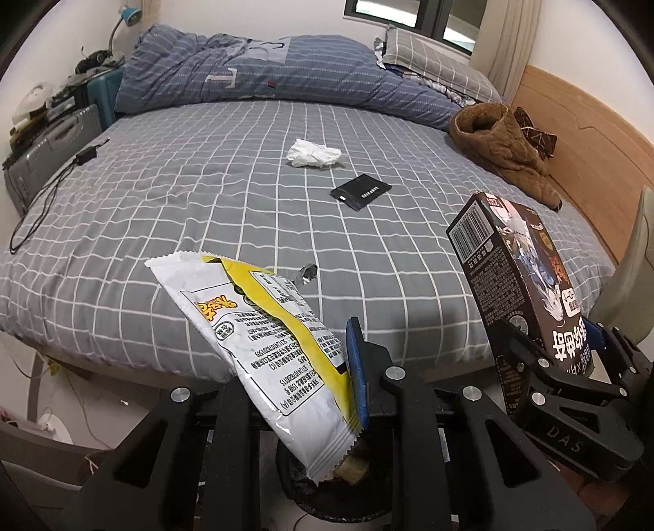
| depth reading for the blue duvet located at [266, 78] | 28.2 in |
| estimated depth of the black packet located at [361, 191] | 16.5 in |
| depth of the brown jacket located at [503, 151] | 23.3 in |
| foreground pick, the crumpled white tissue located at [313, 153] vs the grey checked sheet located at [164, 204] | The grey checked sheet |
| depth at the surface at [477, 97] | 31.7 in |
